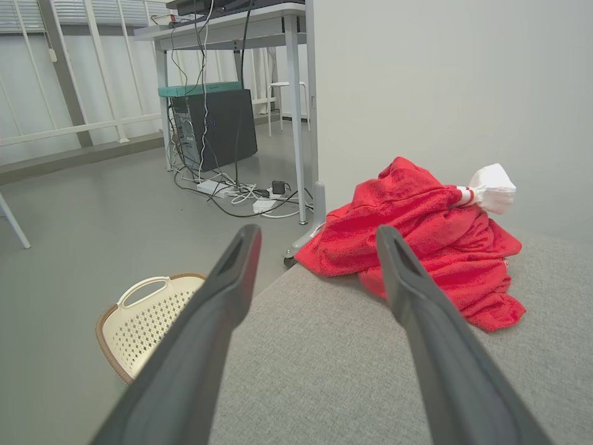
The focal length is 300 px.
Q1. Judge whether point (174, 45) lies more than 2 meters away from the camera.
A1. No

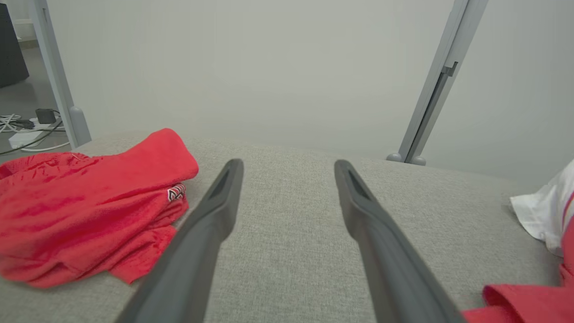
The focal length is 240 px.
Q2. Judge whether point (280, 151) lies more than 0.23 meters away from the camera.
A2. Yes

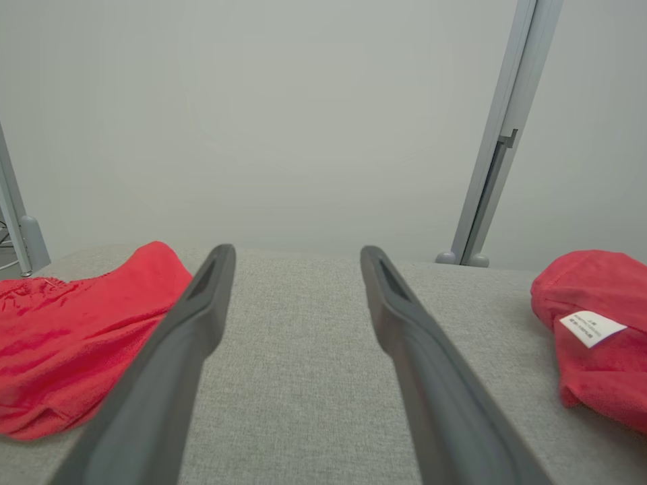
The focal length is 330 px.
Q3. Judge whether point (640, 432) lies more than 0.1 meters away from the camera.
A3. Yes

